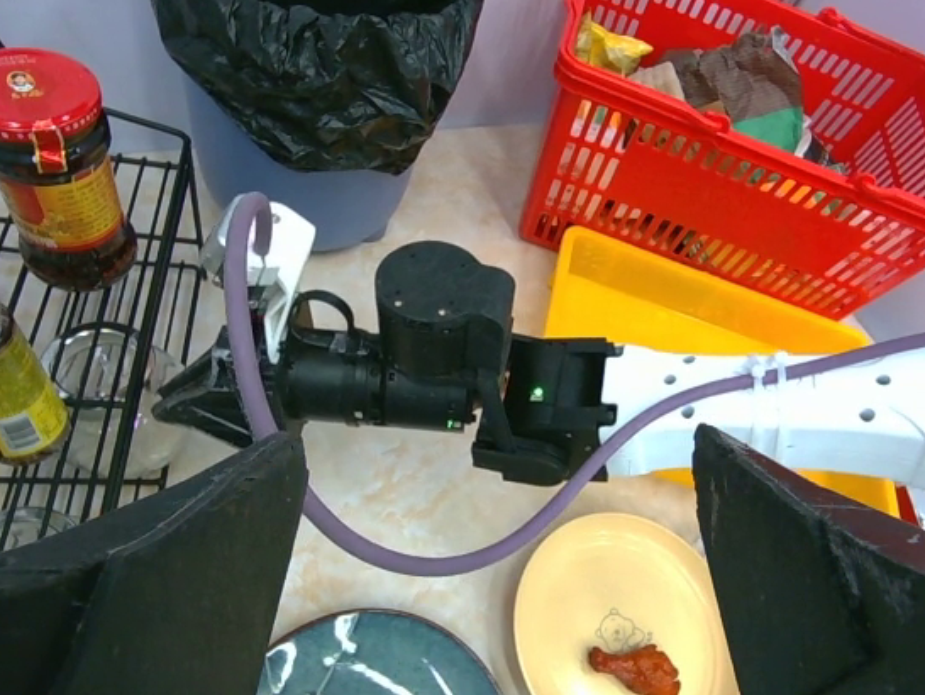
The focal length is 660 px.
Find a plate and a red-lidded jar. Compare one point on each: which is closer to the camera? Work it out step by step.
Plate: pixel (615, 583), depth ≈ 56.7 cm
Red-lidded jar: pixel (29, 104), depth ≈ 32.6 cm
Comparison: 32.6 < 56.7
Closer to the camera: red-lidded jar
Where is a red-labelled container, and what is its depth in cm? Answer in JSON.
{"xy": [658, 173], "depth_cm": 63.6}
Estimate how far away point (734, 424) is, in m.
0.339
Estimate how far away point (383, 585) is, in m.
0.520
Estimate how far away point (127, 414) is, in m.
0.375
